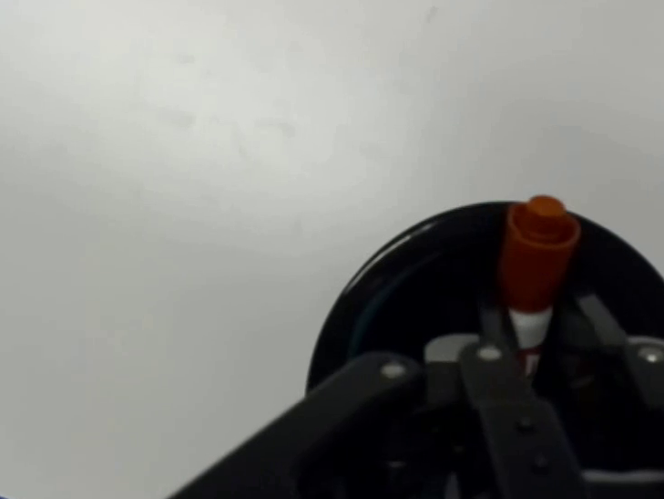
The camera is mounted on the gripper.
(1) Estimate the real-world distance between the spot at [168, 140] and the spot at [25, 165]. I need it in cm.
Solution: 5.2cm
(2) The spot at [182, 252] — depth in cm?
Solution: 26.0cm
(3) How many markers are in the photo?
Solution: There is one marker.
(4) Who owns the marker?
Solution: The photo can't tell me that.
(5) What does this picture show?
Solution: A dark robot gripper is over a round black container on a pale surface, with an orange-ended, white-bodied marker between its fingers.
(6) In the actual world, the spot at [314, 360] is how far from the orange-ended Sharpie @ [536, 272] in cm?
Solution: 6.0cm
